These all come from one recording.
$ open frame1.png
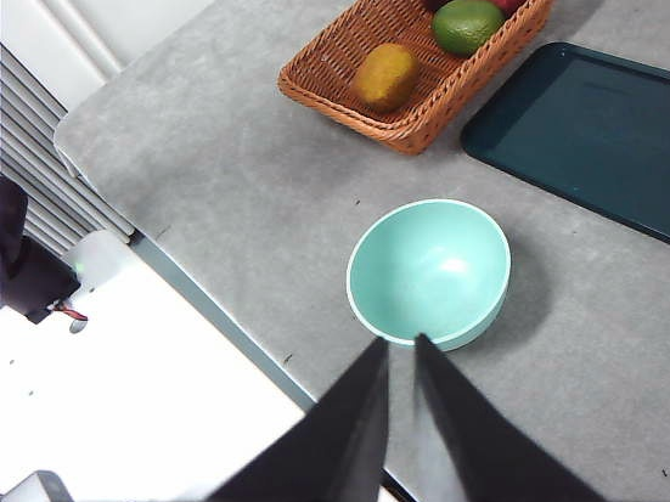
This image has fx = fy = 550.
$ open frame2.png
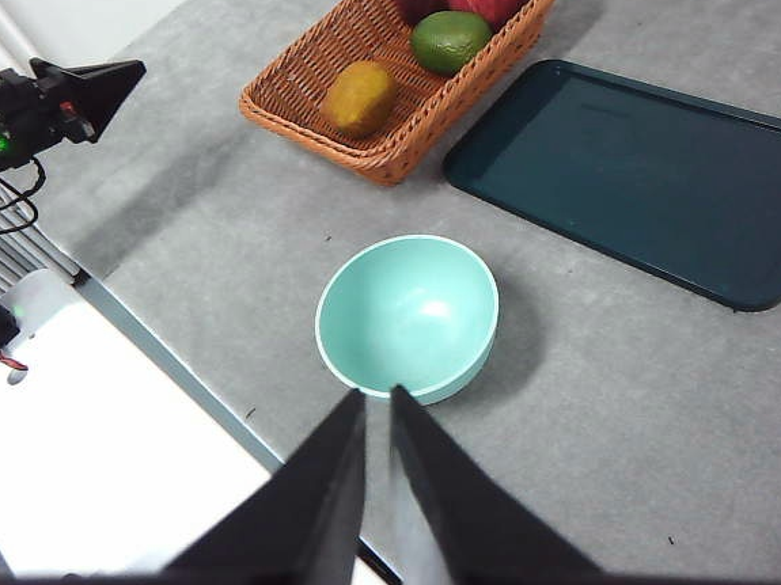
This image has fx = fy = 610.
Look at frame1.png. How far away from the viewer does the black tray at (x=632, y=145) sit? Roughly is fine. 464 mm
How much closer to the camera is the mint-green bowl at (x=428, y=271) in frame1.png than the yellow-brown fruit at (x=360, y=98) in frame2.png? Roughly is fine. 93 mm
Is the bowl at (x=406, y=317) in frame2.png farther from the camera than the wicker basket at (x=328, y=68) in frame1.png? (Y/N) N
